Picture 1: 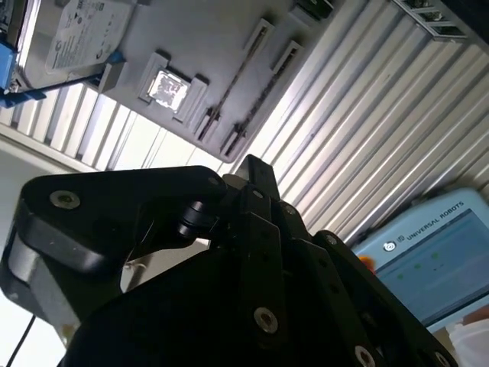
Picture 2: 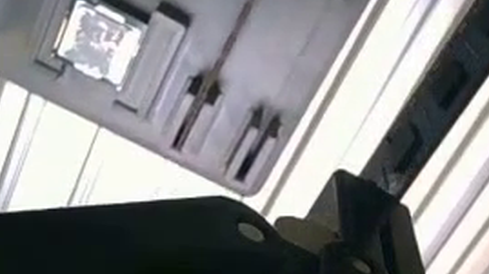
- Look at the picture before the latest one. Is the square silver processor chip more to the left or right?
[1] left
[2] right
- [1] left
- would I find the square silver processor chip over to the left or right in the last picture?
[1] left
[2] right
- [1] left
